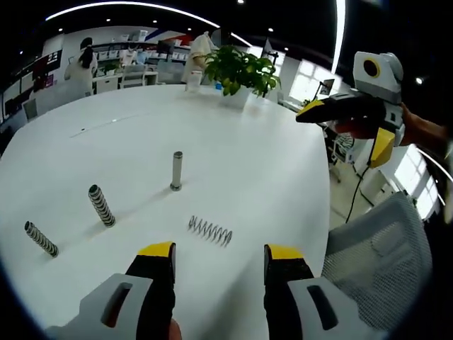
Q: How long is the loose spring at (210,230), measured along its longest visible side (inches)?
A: 2.1 inches
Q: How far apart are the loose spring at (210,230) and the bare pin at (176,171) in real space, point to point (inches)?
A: 3.4 inches
